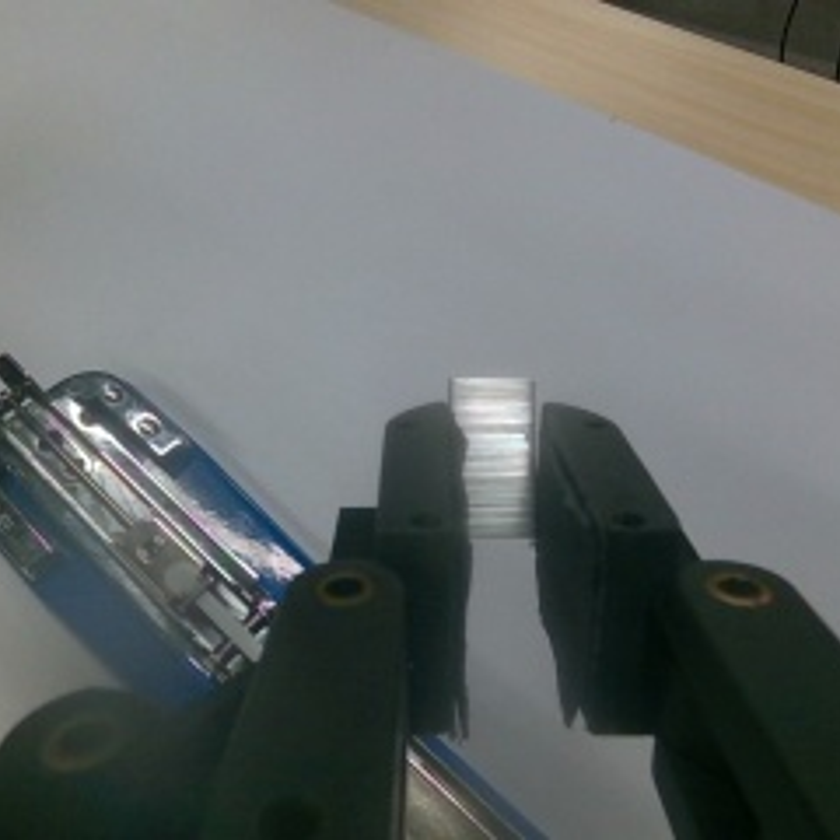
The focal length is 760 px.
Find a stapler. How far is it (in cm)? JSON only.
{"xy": [106, 509], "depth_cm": 18.6}
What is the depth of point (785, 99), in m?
0.33
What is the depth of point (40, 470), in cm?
19.4
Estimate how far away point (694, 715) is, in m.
0.07
